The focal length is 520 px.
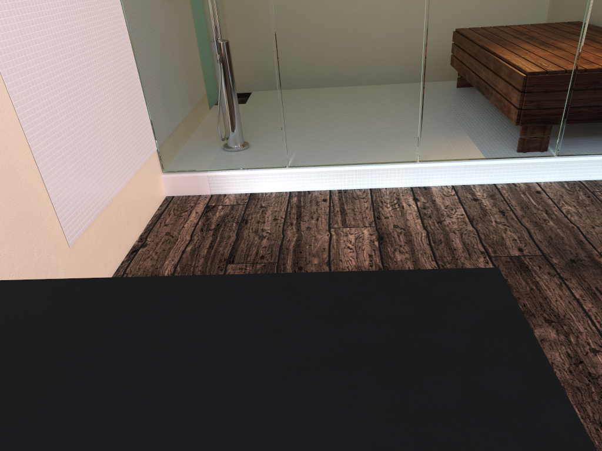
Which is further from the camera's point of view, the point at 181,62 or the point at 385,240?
the point at 181,62

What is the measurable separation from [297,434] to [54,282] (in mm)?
372

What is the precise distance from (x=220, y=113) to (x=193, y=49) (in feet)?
1.05

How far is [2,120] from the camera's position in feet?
4.85

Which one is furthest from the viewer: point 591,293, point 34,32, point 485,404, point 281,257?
point 281,257

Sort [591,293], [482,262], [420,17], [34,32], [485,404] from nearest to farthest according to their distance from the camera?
[485,404] < [34,32] < [591,293] < [482,262] < [420,17]

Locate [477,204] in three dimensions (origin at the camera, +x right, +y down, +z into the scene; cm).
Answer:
(85, -20, 251)

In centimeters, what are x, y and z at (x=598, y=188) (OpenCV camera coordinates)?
(147, -28, 258)

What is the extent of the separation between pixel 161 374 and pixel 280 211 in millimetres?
2133

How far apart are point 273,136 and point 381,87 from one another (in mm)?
589

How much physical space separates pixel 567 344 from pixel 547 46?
145 cm

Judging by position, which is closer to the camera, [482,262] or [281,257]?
[482,262]

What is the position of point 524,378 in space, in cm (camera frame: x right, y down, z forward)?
(19, 11, 43)

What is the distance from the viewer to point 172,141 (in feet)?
8.83

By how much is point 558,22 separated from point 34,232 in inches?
90.3

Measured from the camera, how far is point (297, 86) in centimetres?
252

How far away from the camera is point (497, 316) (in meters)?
0.50

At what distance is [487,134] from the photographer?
259 centimetres

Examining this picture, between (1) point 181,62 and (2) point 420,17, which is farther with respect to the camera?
(1) point 181,62

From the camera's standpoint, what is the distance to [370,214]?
8.15 feet

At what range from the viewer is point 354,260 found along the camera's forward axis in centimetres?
213

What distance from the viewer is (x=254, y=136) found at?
2658mm

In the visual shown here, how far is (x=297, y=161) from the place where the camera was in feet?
8.94
